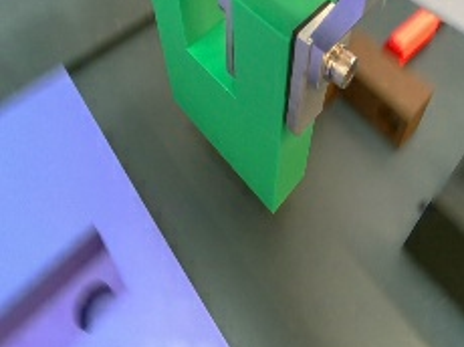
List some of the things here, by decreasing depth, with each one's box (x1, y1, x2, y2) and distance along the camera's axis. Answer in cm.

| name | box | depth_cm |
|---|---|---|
| red block | [385, 8, 442, 67] | 27.9 |
| brown block | [343, 30, 434, 147] | 22.7 |

